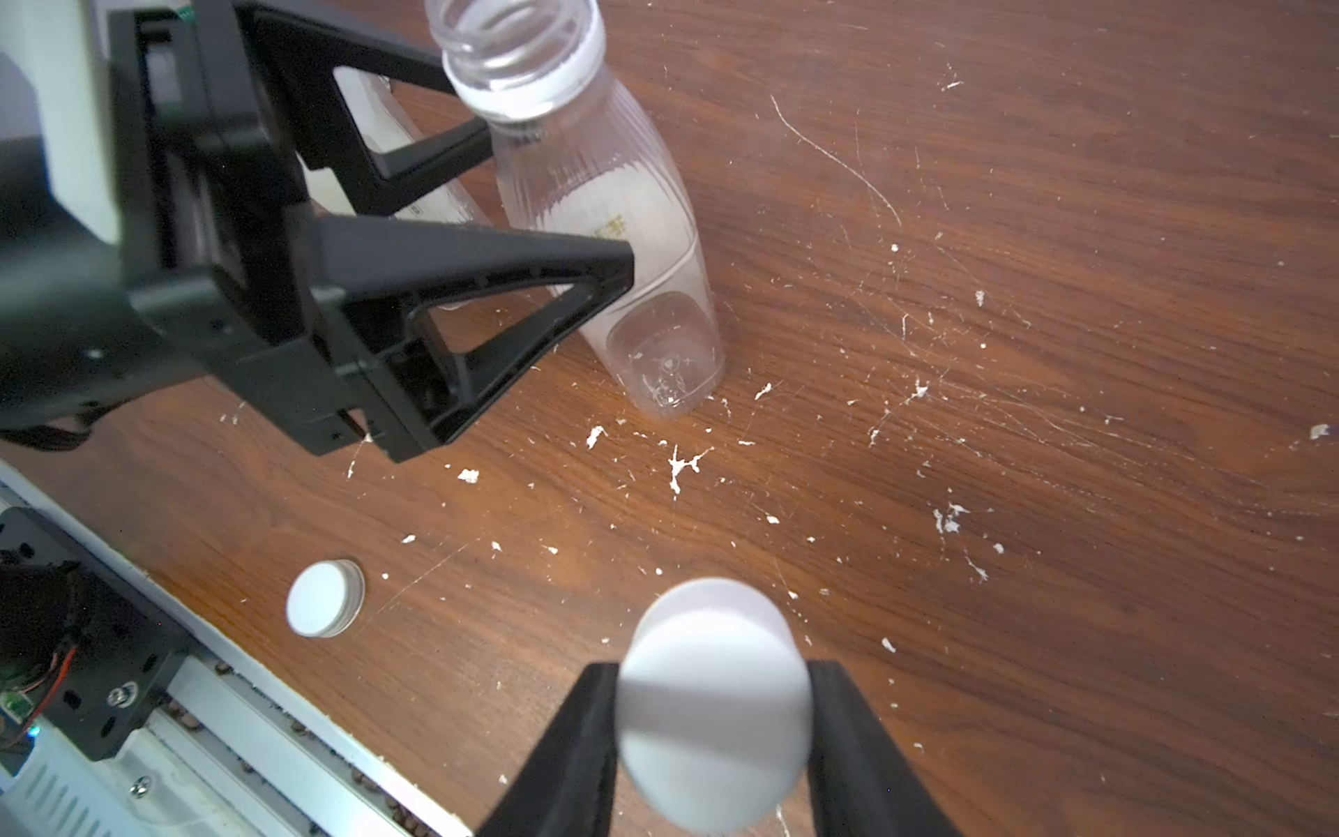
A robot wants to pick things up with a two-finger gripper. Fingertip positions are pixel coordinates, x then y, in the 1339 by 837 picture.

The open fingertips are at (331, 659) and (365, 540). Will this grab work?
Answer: No

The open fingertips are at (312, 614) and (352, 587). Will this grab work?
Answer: No

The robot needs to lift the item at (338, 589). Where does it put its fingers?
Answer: [[316, 658], [345, 540]]

